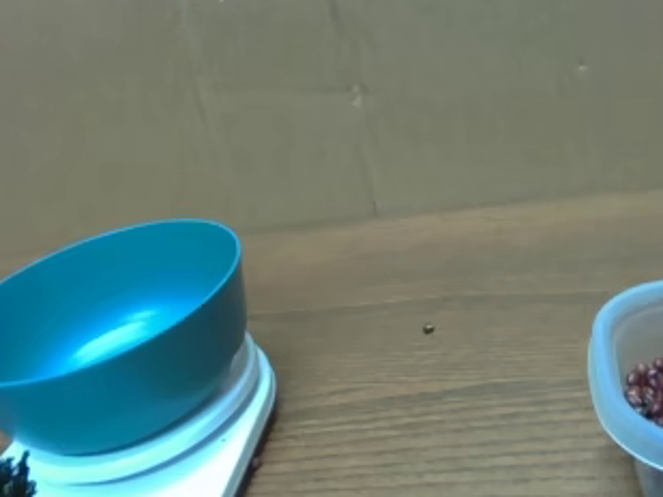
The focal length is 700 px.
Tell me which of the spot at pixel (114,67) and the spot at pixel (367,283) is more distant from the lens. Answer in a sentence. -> Between the spot at pixel (114,67) and the spot at pixel (367,283), the object deeper in the scene is the spot at pixel (114,67).
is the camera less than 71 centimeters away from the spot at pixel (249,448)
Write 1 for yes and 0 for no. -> 1
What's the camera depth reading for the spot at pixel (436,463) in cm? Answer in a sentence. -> In this image, the depth of the spot at pixel (436,463) is roughly 35 centimeters.
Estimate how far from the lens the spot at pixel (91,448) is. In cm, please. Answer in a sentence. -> The camera's distance to the spot at pixel (91,448) comes out to 35 centimeters.
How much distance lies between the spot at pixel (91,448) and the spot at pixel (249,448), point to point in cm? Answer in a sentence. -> As the crow flies, the spot at pixel (91,448) to the spot at pixel (249,448) is 8 centimeters.
